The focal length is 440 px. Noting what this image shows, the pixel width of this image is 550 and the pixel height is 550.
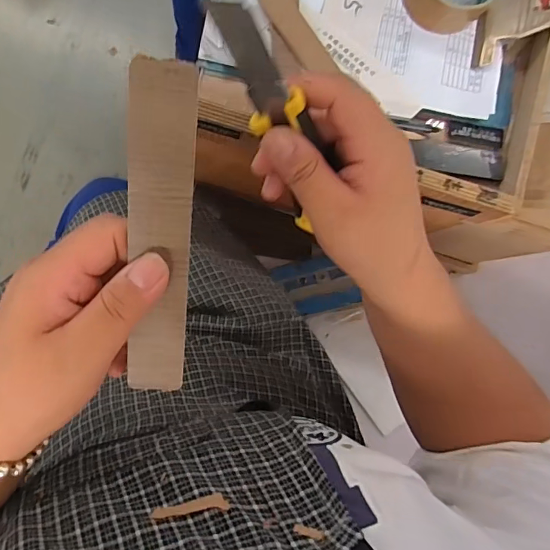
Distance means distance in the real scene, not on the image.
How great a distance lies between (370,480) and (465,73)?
41.4 centimetres

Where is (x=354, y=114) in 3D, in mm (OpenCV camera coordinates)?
(37, -81, 230)

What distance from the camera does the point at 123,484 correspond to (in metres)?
0.239

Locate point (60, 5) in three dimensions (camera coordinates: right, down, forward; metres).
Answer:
(-0.740, -0.924, 1.379)

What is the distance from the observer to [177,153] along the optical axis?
0.588 feet

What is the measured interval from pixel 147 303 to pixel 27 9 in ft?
5.475

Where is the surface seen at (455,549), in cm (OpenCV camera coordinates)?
(8.1, 12.9, 23.2)

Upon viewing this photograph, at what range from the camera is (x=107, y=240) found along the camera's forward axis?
7.39 inches

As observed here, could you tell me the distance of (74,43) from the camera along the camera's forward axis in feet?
4.394

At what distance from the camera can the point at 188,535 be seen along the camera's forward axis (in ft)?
0.715

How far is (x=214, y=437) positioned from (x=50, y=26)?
1623mm

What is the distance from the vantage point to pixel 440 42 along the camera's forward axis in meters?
0.479

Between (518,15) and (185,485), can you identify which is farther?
(518,15)

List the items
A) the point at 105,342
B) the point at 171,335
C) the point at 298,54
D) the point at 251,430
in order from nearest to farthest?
the point at 105,342, the point at 171,335, the point at 251,430, the point at 298,54

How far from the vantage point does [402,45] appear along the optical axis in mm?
470

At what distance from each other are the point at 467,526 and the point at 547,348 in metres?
0.647

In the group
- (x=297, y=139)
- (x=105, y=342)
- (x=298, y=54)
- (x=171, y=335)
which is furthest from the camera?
(x=298, y=54)

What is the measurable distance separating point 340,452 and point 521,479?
0.115 m

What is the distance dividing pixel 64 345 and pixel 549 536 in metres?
0.263

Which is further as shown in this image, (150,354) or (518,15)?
(518,15)

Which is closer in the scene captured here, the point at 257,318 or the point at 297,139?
the point at 297,139

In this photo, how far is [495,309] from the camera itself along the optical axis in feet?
2.696

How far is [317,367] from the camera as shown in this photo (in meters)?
0.496
